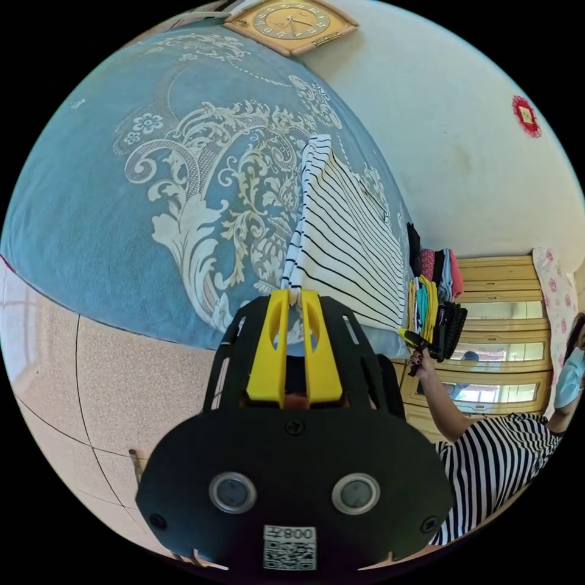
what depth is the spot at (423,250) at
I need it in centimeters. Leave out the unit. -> 124.0
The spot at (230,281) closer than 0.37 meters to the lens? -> Yes
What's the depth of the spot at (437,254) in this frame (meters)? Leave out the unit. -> 1.152
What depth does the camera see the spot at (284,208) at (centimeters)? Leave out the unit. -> 23.0
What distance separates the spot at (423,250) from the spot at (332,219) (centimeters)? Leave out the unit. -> 145.8
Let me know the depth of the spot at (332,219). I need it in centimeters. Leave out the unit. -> 30.5
